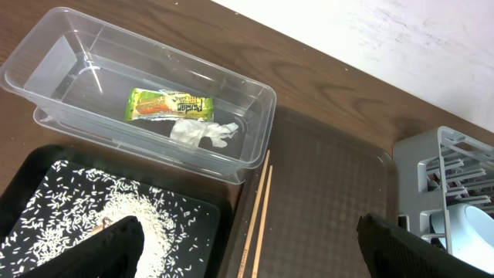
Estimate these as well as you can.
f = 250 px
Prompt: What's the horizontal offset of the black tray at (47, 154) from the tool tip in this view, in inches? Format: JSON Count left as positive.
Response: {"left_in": 11.0}

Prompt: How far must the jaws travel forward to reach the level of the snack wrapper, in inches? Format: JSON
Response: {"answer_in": 12.7}

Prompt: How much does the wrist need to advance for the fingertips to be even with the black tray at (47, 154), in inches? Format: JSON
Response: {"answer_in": 9.0}

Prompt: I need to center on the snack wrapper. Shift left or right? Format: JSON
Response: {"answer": "left"}

